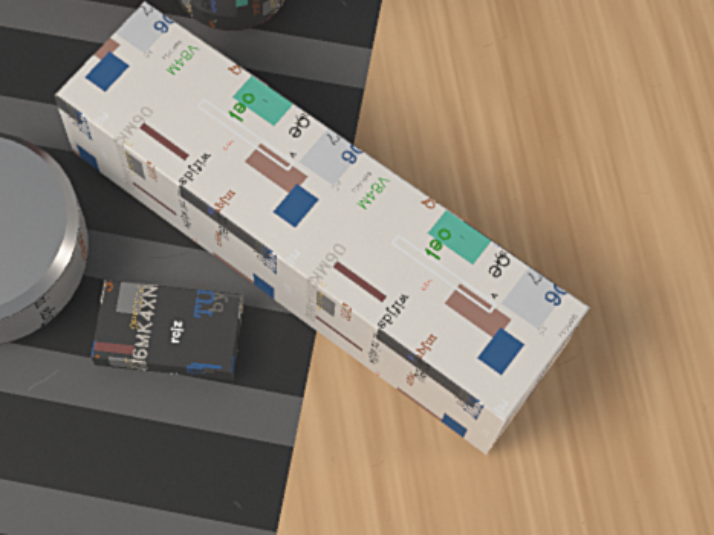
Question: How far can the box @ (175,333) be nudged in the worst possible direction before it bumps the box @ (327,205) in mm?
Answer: 9

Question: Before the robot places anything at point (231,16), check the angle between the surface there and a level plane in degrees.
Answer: 90

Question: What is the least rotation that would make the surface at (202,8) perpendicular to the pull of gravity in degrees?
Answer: 90

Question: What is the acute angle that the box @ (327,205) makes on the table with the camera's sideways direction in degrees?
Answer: 37

